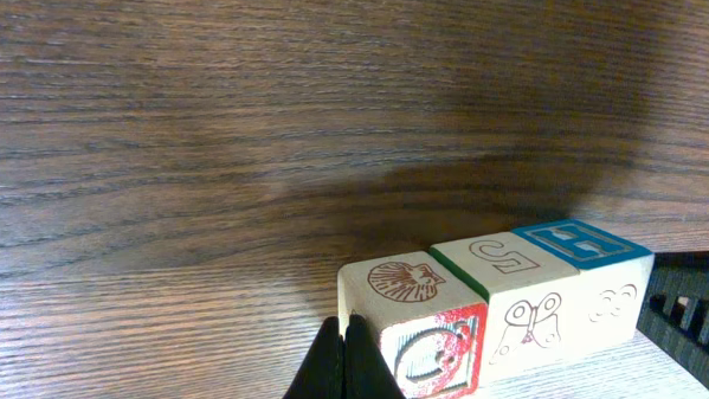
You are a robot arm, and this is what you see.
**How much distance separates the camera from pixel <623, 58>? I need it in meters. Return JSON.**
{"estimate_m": 0.129}

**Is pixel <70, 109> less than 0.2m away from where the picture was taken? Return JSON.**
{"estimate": true}

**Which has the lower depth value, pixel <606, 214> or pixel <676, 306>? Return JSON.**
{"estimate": "pixel <676, 306>"}

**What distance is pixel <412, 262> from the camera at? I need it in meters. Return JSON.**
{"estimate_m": 0.112}

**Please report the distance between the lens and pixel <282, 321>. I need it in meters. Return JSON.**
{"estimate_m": 0.112}

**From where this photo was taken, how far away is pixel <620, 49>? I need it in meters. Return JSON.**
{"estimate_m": 0.127}

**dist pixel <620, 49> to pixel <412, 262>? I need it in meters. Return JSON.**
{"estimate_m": 0.099}

